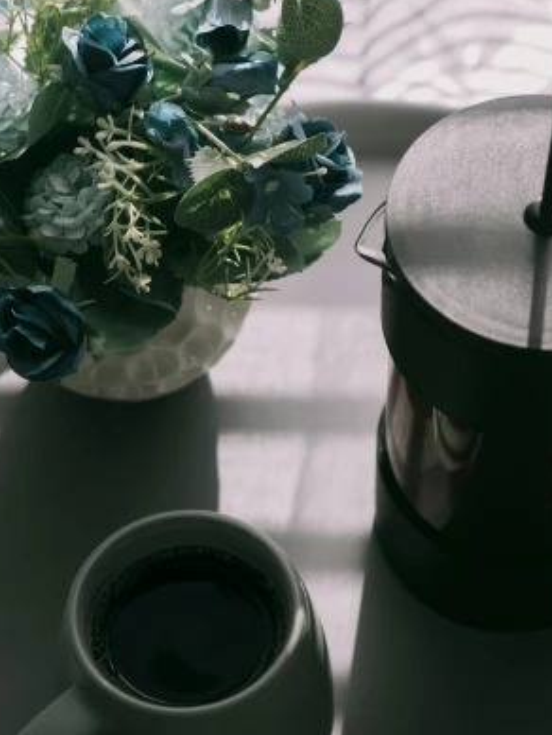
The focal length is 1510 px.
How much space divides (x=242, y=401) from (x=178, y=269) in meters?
0.15

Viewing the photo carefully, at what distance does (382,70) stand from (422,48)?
0.04 metres

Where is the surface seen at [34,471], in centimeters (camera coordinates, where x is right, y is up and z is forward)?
(-12, -5, 73)

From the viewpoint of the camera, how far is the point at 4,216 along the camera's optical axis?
62 centimetres

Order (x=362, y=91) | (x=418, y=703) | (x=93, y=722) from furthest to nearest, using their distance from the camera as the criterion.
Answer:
(x=362, y=91)
(x=418, y=703)
(x=93, y=722)

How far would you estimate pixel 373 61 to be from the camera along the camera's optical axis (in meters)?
1.06

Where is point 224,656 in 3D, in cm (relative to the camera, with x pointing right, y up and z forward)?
(-2, -11, 59)

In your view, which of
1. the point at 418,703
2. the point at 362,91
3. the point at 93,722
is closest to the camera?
the point at 93,722

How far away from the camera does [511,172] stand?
0.56 m

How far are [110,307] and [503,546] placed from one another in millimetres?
190

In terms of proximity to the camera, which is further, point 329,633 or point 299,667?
point 329,633

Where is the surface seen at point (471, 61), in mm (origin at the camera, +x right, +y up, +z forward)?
(139, 218, 1063)

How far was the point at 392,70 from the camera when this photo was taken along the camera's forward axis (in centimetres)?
109

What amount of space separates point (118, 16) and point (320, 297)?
0.22 m

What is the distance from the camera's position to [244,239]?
2.07 feet

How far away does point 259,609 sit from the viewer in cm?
60

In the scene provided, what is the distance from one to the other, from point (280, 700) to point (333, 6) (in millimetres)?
266

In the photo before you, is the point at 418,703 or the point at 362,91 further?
the point at 362,91

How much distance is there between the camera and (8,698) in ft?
2.18

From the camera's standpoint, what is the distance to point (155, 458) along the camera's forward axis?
735 millimetres

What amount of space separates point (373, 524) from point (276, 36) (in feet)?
0.78

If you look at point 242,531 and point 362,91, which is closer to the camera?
point 242,531

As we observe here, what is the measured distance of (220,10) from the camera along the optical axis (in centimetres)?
60
